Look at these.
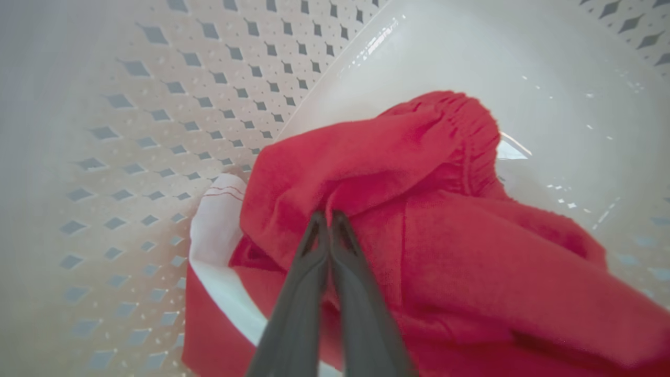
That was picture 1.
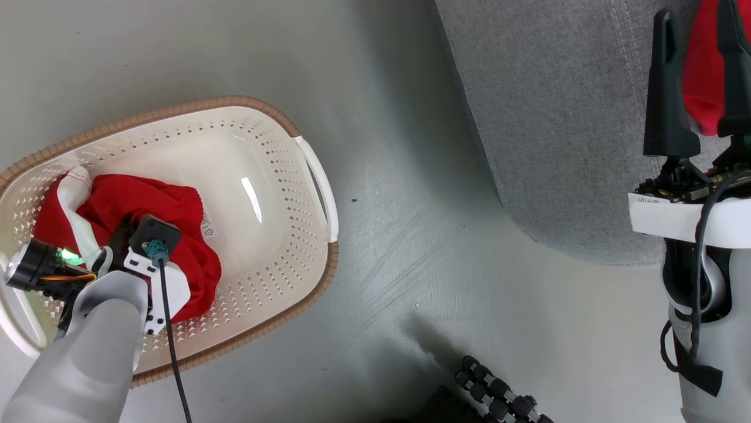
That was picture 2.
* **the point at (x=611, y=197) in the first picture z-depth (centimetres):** 12.9
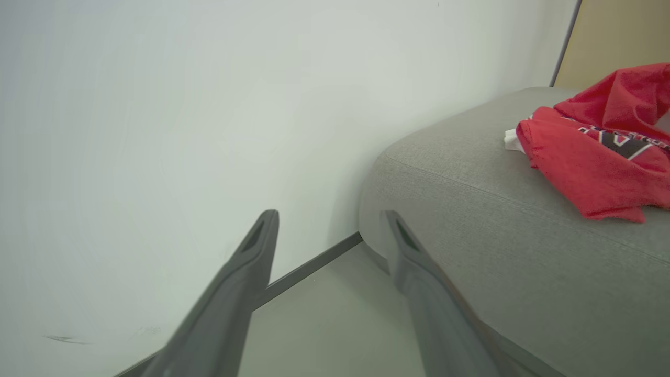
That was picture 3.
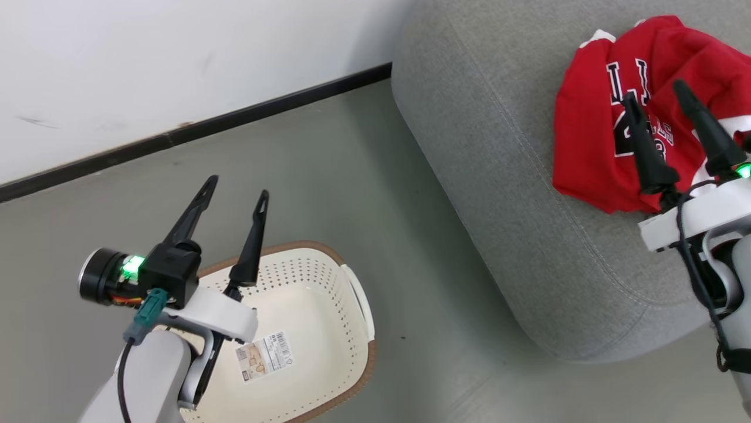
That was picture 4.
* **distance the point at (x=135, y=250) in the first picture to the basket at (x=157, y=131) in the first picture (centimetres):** 6.4
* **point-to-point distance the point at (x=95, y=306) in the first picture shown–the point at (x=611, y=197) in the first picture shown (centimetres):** 25.7
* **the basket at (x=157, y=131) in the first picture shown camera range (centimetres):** 10.8
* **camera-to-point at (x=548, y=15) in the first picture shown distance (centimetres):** 12.3
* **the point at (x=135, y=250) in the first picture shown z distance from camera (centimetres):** 12.6
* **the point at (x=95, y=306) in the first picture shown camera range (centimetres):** 10.5
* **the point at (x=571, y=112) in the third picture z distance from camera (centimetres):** 36.6
